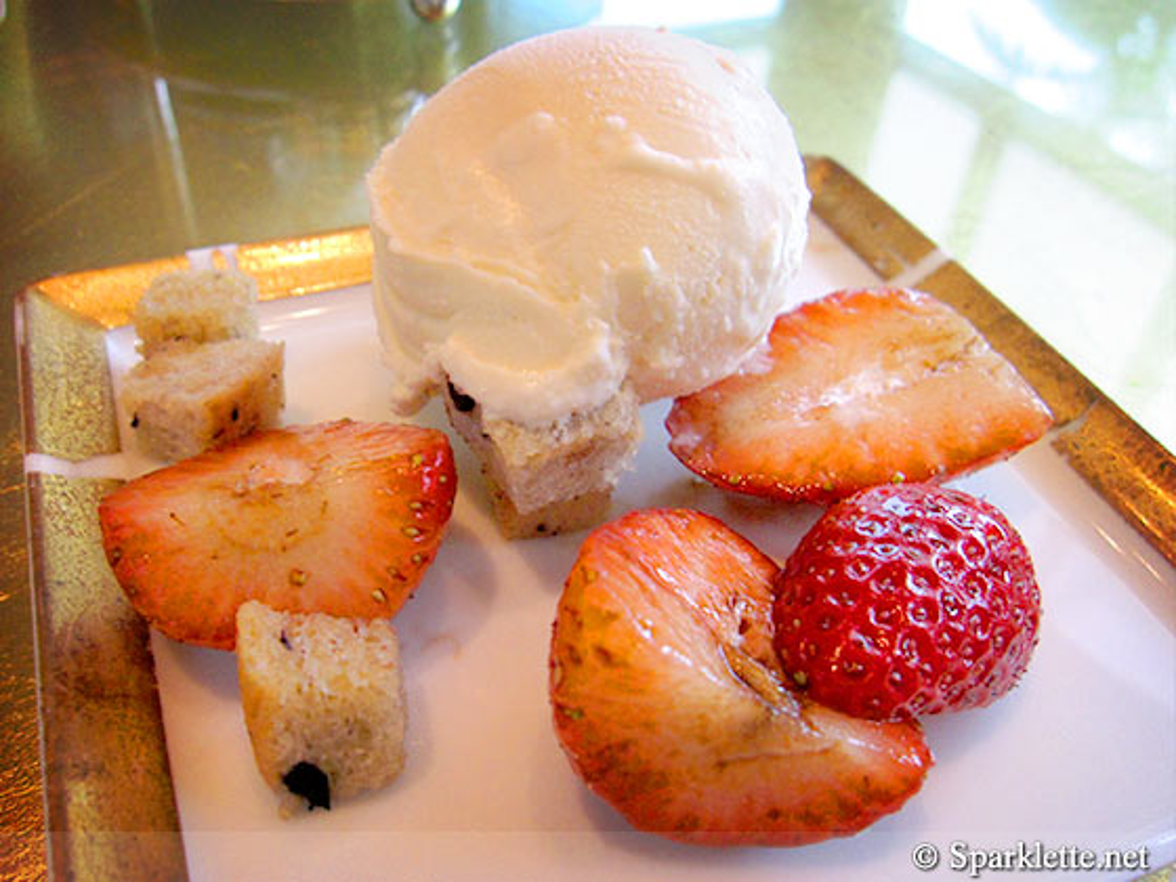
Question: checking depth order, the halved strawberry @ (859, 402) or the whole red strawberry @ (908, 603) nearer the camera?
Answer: whole red strawberry

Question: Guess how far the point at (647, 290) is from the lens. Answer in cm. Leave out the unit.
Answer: 13.8

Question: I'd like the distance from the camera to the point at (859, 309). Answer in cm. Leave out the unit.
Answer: 16.6

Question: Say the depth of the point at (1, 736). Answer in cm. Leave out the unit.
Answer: 14.0

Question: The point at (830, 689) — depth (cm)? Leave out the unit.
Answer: 12.3

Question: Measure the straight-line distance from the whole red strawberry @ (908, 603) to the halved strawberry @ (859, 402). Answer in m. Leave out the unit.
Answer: 0.036

